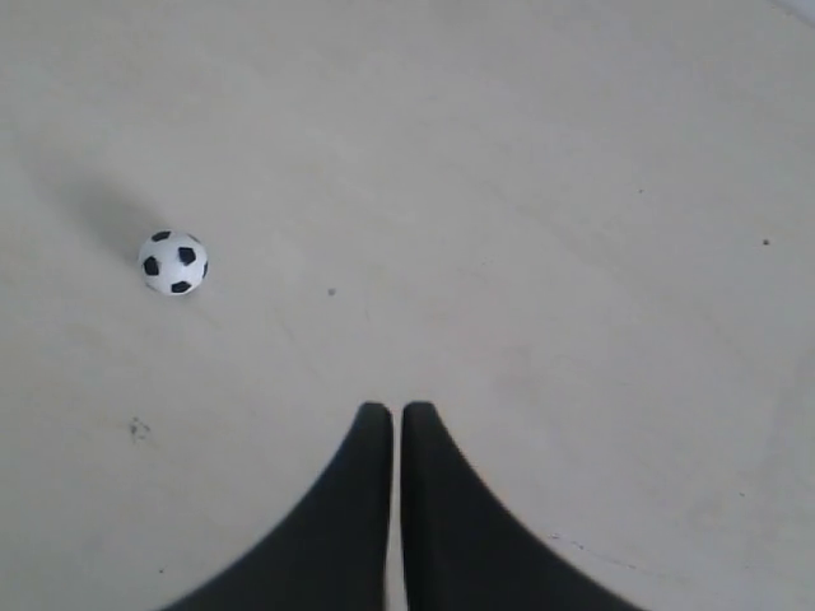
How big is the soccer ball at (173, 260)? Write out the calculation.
Physical size: about 3.2 cm
Edges: (173, 232), (173, 294)
Apparent size = 294 - 232 = 62 px
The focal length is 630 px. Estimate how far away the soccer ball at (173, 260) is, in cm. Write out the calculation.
Distance = focal length * physical size / apparent size = 630 * 3.2 / 62 = 32.5 cm
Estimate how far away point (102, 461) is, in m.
0.326
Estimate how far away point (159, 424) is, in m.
0.333
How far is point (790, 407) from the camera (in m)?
0.356
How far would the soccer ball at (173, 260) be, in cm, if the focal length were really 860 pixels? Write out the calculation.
Distance = focal length * physical size / apparent size = 860 * 3.2 / 62 = 44.4 cm
